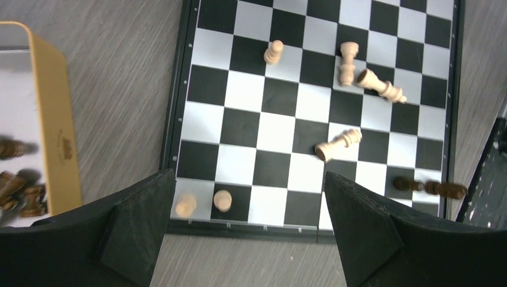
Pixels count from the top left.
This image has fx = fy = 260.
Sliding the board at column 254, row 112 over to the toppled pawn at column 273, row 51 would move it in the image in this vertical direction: up.
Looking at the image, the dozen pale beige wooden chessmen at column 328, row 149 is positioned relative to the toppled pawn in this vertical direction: down.
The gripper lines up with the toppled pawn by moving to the right.
